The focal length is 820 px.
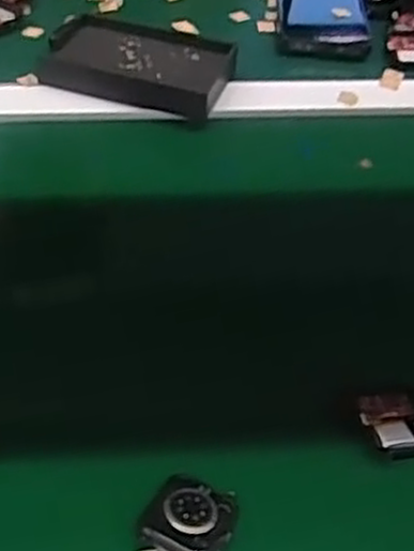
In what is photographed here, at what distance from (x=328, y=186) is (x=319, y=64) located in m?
0.104

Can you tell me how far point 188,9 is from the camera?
0.778 meters

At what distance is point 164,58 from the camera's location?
0.664 m

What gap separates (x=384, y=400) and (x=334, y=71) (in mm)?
368

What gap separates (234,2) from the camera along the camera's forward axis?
2.607 feet

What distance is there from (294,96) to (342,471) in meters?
0.340

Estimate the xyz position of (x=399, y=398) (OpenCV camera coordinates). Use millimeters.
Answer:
(101, 66, 440)

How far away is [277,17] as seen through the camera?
0.771 m

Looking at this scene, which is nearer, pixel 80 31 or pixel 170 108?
pixel 170 108

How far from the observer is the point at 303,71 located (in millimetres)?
714

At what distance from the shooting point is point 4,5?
0.720 m

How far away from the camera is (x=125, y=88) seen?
632 millimetres

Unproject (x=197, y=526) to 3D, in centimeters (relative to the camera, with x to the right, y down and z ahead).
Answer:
(-0.4, 11.3, 36.2)

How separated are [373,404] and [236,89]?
0.323m

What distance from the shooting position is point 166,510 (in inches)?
14.37

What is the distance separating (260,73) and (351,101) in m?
0.084

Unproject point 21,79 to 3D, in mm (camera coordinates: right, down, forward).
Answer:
(-145, -152, 640)

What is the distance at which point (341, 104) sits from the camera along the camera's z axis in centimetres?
67.7

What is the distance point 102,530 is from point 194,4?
0.539 meters
